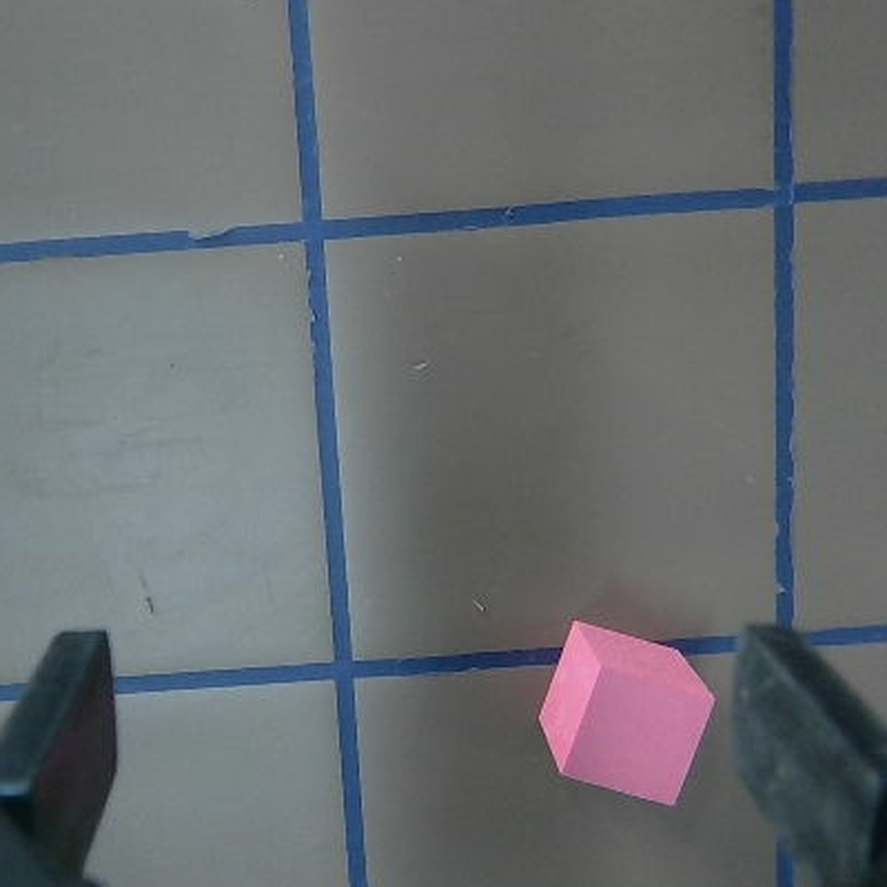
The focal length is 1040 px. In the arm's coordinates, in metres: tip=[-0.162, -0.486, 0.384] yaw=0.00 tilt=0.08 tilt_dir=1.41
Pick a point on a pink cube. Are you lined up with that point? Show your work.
Pink cube: pixel (628, 708)
Spot straight below the gripper: (379, 374)
Error right in the image ≈ 0.117 m
Error up in the image ≈ -0.155 m
Image right, in the arm's axes = (cos(yaw), sin(yaw)) = (cos(0.00), sin(0.00)) = (1.000, 0.000)
Image up, in the arm's axes = (-sin(yaw), cos(yaw)) = (0.000, 1.000)
Move = error right × image right + error up × image up = 0.117 × (1.000, 0.000) + (-0.155) × (0.000, 1.000) = (0.117, -0.155) m
Target = tip + move = (-0.162, -0.486) + (0.117, -0.155) = (-0.045, -0.641) m
Distance to move = √(0.117² + (-0.155)²) = 0.194 m
Lined up (within 0.02 m)? 0.194 ≥ 0.02, so no
